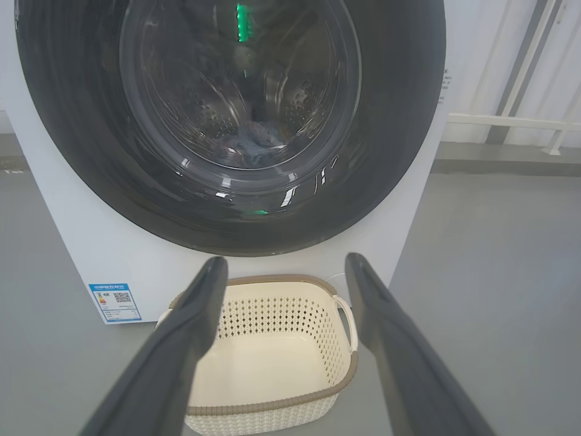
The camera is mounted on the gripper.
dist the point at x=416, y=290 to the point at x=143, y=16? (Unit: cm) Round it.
roughly 71 centimetres
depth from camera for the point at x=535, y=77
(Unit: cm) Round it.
roughly 124 centimetres
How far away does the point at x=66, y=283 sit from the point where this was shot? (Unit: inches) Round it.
roughly 25 inches
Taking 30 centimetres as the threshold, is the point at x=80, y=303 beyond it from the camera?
yes
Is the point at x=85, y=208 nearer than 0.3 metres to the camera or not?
no
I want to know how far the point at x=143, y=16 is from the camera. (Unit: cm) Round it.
roughly 31 centimetres
